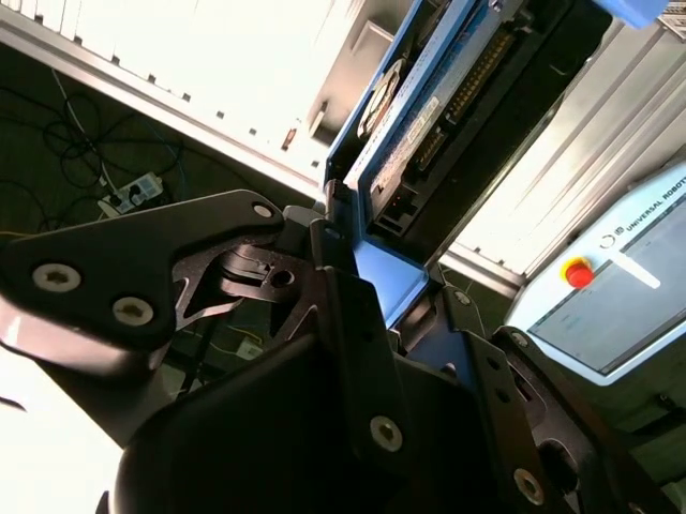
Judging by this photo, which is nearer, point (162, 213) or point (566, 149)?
point (162, 213)

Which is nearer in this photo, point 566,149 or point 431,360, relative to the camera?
point 431,360

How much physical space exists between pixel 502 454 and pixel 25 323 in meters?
0.081

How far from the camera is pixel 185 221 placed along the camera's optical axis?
0.093m

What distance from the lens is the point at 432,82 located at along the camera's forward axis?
0.453ft

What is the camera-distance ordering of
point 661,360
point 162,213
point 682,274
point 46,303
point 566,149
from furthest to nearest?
point 661,360
point 682,274
point 566,149
point 162,213
point 46,303

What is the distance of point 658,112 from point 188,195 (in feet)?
4.284

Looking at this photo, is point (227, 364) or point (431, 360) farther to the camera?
point (227, 364)

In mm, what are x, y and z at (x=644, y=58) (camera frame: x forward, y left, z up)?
(434, -313, 204)

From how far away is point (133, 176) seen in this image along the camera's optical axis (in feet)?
4.596

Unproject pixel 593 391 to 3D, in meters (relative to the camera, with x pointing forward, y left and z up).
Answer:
(1.887, -1.131, -0.614)

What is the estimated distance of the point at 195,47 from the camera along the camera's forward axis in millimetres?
441

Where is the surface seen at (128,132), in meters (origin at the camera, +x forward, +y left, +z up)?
(1.332, 0.676, 0.389)

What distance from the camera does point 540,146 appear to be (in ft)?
1.590

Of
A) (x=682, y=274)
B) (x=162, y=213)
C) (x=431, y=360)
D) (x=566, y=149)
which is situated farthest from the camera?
(x=682, y=274)

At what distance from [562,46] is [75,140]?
1.567m

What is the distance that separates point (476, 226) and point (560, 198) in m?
0.104

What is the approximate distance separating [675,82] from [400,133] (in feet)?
1.531

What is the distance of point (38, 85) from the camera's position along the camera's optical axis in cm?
126.4

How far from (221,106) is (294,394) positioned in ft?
1.510

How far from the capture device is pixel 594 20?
104 millimetres

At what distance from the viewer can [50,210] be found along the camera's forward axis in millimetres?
1460

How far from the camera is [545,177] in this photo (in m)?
0.504
